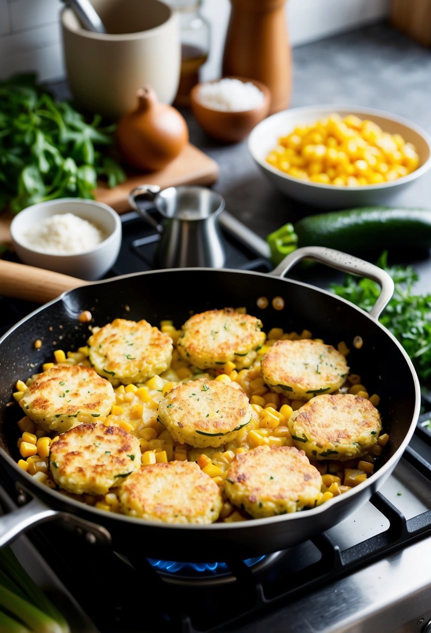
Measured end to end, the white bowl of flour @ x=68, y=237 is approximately 109 millimeters.
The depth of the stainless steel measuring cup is 1093 millimeters.
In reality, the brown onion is 78 millimeters wide.
